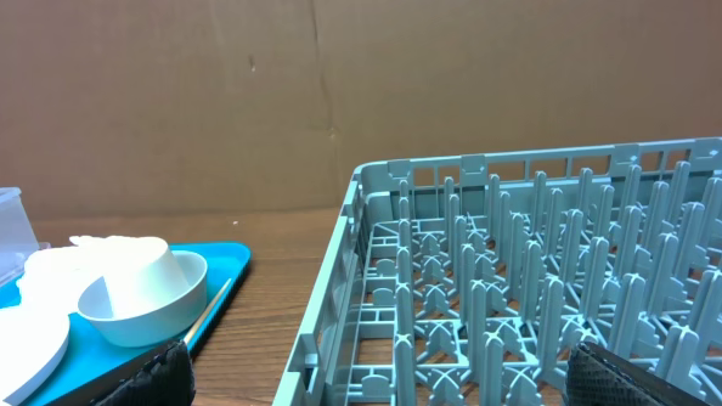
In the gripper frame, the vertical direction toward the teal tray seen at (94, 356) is down.
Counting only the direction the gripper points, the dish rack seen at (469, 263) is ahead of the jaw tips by 209 millimetres.
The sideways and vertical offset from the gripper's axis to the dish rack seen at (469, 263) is 74 millimetres right and 98 millimetres down.
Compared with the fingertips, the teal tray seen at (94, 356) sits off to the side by 273 millimetres left.
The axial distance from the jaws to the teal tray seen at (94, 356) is 210 millimetres.
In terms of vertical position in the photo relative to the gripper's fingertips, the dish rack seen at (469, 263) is further up.
